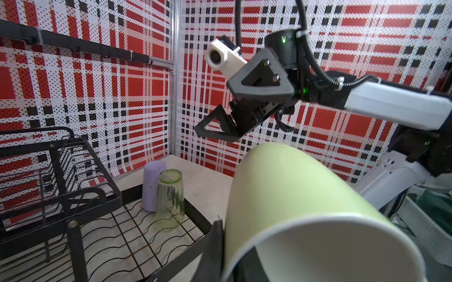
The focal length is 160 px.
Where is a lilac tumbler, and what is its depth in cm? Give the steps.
Pixel: (151, 183)
Endpoints: (144, 209), (157, 160)
Size in pixels = √((157 − 144)² + (209 − 160)²) = 51 px
True size ≈ 15.0 cm
Depth = focal length × true size ÷ size in pixels = 160 × 15.0 ÷ 51 = 47.1 cm
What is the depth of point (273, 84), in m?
0.196
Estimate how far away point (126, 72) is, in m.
0.619
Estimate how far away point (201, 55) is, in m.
0.759
